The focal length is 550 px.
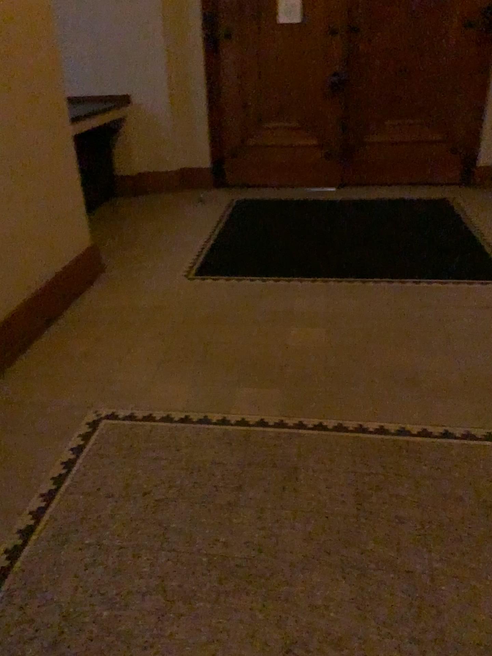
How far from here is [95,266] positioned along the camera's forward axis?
3.66 meters

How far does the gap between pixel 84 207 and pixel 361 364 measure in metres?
3.20

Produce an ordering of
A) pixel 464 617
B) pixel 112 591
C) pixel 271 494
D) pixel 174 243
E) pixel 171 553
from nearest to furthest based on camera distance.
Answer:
pixel 464 617 → pixel 112 591 → pixel 171 553 → pixel 271 494 → pixel 174 243

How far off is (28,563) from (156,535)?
1.26ft

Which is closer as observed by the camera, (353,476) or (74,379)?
(353,476)

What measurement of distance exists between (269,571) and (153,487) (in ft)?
1.72

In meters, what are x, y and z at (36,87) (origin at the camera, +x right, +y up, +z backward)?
(-1.12, 1.25, -2.92)

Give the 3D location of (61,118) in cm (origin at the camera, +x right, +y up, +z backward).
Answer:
(-107, 118, -319)

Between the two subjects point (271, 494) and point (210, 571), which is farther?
point (271, 494)

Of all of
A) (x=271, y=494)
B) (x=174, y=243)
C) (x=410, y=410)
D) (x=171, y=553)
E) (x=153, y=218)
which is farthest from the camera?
(x=153, y=218)

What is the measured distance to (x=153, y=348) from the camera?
2.81 m

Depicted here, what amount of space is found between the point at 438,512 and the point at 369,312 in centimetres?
147

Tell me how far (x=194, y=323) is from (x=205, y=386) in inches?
25.4

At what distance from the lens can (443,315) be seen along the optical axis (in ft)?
9.93

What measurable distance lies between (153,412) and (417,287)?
1905 mm

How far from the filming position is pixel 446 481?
189cm

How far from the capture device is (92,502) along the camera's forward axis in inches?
73.0

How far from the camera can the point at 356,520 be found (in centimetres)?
175

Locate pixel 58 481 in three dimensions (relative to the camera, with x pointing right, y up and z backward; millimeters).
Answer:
(-661, -572, -1946)

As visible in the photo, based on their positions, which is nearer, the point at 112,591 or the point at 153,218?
the point at 112,591

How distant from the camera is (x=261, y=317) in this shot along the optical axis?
10.1 feet

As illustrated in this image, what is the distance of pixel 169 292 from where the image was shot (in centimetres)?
344

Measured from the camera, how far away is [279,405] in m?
2.33
